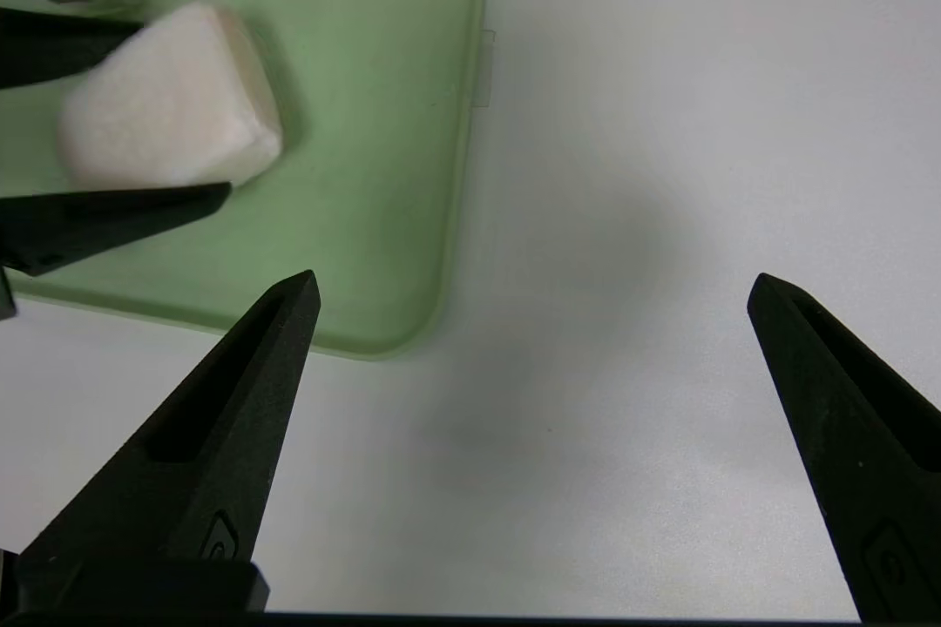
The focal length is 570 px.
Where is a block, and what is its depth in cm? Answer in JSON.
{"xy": [174, 104], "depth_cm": 20.7}
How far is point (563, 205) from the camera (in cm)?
22.4
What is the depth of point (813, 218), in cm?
20.4
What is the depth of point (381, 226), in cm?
24.1
